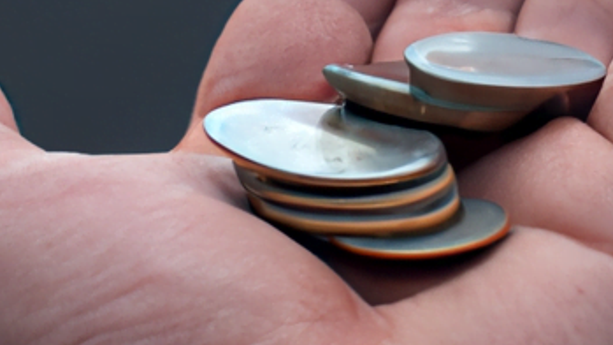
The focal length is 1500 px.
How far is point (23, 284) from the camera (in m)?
0.146
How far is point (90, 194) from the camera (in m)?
0.151
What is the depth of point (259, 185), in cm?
15.6
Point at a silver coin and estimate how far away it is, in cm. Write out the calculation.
Location: (322, 143)
Edges: (204, 127), (447, 161)
Span in the image = sqrt((447 - 204)^2 + (161 - 127)^2) = 245 px
Actual span ≈ 2.6 cm
Depth = focal length * actual span / span in the image = 1500 * 2.6 / 245 = 15.9 cm
